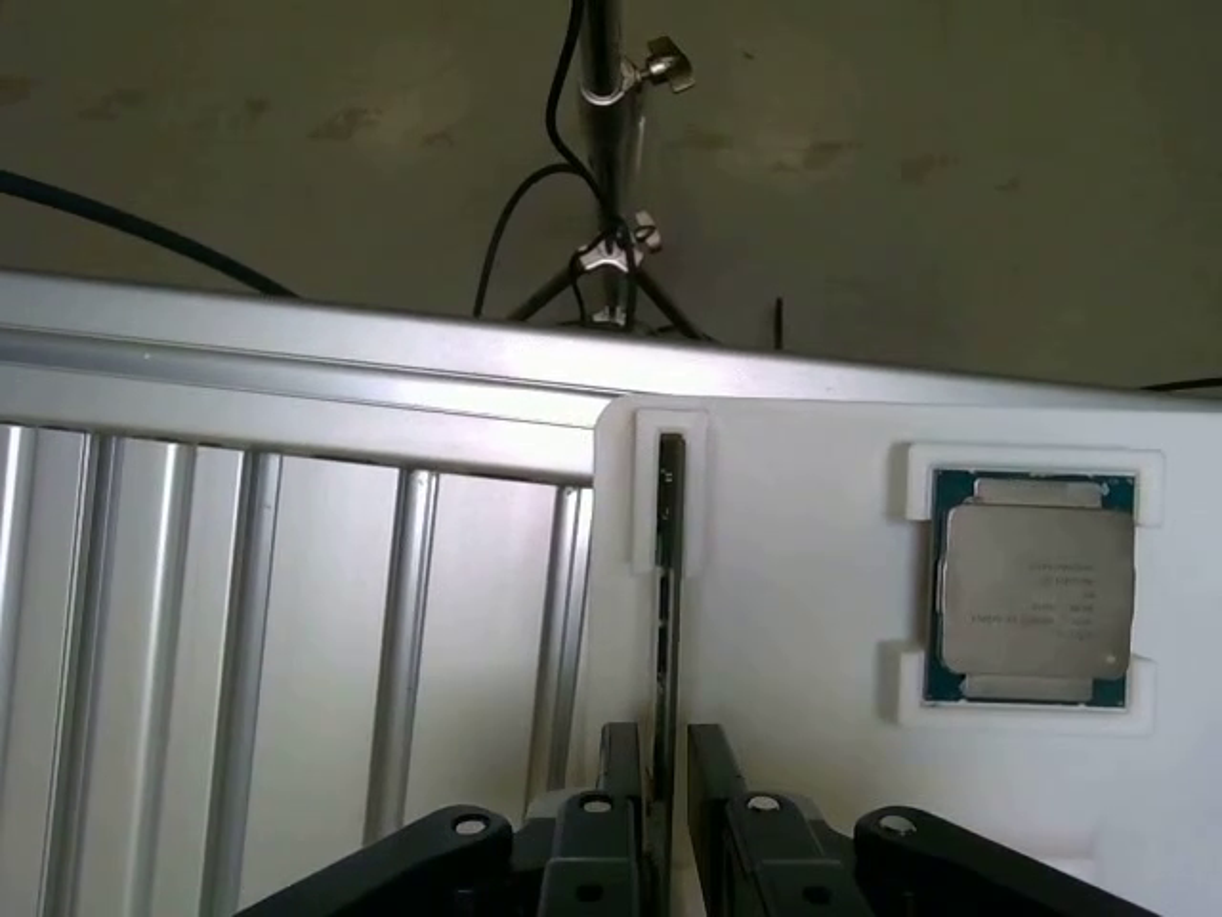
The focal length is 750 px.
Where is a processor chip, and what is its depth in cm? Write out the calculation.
Position in the image: (1033, 553)
Edge pixels: (1027, 702), (1036, 476)
Span in the image = √((1036 - 1027)² + (702 - 476)²) = 226 px
Physical span ≈ 5.1 cm
Distance = focal length × physical span / span in the image = 750 × 5.1 / 226 = 16.9 cm
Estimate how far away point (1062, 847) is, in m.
0.177
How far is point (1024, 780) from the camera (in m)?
0.177
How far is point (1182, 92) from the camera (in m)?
1.061
